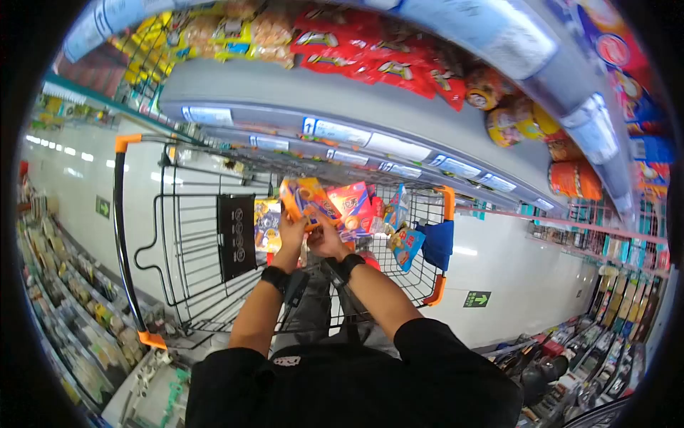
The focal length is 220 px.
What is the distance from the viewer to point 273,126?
31.5 cm

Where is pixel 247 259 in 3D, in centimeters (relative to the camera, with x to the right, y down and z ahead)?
(-31.0, 14.0, 60.7)

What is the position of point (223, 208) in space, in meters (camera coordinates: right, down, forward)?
(-0.331, -0.012, 0.506)

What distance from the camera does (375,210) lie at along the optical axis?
64.4 cm

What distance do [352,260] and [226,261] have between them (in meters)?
0.345

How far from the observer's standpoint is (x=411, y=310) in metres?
0.356

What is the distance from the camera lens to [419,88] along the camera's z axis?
0.273 m

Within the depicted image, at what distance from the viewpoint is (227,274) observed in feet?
1.712

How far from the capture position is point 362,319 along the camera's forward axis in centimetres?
60.0

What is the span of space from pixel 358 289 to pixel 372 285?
0.108 ft

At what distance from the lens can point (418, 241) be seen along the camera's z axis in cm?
60.8

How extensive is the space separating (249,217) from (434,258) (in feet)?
1.795

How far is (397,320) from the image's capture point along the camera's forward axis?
0.347 metres

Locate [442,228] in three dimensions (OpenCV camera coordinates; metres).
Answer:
(0.232, 0.038, 0.519)

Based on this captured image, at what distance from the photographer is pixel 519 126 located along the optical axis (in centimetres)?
23.9

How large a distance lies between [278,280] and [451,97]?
0.440 m
